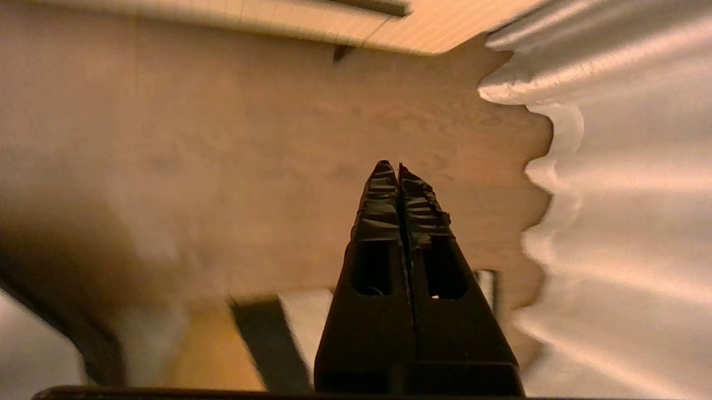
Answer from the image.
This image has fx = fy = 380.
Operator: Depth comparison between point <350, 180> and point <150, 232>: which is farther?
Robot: point <350, 180>
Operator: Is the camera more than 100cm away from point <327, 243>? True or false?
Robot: False
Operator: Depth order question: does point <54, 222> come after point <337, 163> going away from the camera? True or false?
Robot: False
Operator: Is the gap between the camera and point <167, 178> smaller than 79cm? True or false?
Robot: True
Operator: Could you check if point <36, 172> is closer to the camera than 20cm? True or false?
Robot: False
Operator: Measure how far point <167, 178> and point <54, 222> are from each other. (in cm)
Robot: 16.6
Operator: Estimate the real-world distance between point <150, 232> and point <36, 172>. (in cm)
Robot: 17.5
